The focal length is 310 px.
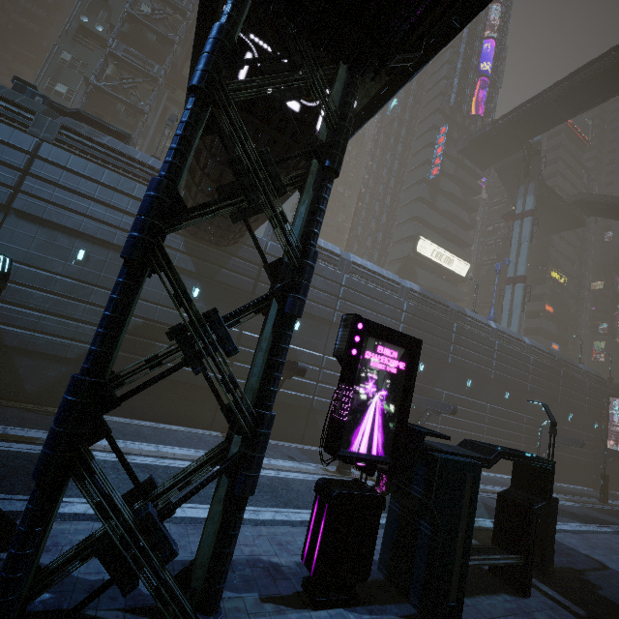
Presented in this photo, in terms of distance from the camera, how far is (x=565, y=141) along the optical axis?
58.4 metres

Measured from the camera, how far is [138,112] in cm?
2794

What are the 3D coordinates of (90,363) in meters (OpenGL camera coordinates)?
(-2.94, -0.72, -4.16)

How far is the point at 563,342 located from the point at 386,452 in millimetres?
63080

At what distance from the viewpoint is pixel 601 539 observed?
16.4m

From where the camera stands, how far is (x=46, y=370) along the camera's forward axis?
14.6 meters

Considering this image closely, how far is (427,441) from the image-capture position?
8.53 meters

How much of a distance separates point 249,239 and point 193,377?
8.81 meters

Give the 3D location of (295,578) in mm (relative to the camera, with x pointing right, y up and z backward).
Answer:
(-318, -6099, -7008)

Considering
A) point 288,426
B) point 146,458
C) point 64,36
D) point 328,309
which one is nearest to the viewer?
point 146,458

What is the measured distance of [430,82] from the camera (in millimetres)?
49656

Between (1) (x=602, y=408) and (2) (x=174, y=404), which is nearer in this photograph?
(2) (x=174, y=404)

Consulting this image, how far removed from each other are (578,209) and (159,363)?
63.9 meters

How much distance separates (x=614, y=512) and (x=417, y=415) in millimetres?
18583

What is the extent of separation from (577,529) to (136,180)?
3104 centimetres

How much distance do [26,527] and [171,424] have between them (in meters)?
14.2

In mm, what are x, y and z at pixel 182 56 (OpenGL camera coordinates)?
(-12810, 25473, -31172)

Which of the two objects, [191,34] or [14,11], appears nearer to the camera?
[191,34]

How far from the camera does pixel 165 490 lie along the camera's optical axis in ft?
17.8

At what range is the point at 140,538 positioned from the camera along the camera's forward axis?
4262 millimetres

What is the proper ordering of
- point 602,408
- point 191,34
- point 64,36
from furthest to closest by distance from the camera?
point 602,408
point 191,34
point 64,36

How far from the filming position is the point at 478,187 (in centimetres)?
4875

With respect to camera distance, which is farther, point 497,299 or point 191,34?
point 497,299
